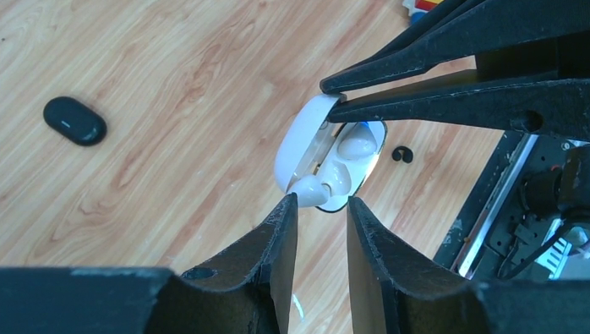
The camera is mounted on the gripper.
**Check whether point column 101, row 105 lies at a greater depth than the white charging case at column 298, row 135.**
yes

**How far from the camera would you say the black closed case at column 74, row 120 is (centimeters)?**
Somewhere near 41 cm.

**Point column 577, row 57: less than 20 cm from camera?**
yes

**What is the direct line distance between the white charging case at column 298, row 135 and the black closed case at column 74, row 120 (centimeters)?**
About 34 cm.

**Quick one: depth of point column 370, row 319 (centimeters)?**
Depth: 7 cm.

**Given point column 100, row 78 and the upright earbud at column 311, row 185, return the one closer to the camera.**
I'd say the upright earbud at column 311, row 185.

